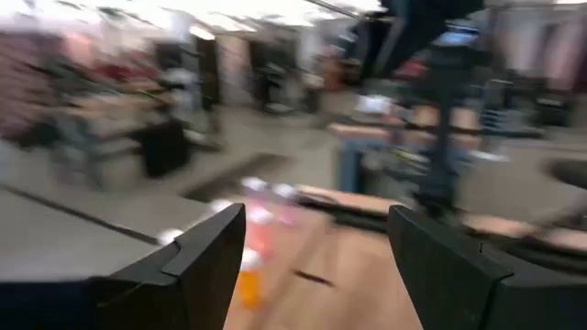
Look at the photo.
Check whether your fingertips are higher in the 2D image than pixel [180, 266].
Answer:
Yes.
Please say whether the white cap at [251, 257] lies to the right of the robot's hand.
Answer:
No.
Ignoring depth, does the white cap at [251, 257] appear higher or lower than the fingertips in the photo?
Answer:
Lower.
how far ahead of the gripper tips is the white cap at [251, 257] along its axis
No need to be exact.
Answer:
17 centimeters.
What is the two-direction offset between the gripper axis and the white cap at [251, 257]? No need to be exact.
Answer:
6 centimeters to the left; 14 centimeters down.
